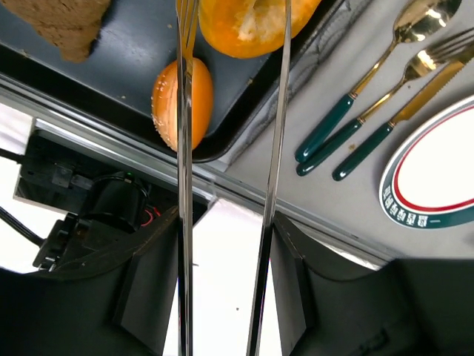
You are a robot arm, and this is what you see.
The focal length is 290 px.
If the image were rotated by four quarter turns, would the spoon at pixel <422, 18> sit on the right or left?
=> right
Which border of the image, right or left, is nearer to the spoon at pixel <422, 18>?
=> right
